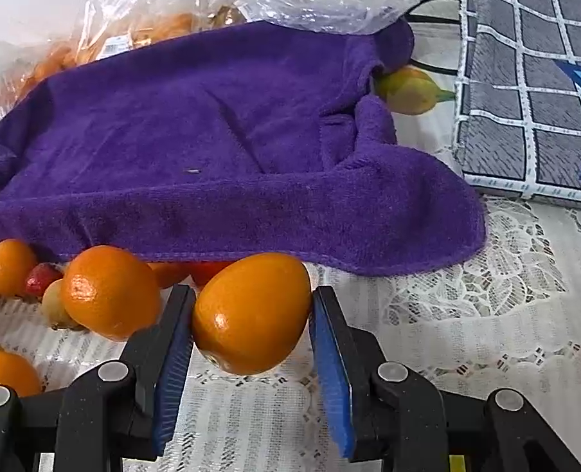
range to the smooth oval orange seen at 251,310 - 10 cm
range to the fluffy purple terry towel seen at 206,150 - 24 cm
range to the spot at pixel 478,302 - 14 cm
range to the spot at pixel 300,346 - 15 cm
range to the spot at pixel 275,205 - 16 cm
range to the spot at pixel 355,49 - 23 cm
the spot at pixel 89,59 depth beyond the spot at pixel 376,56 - 19 cm
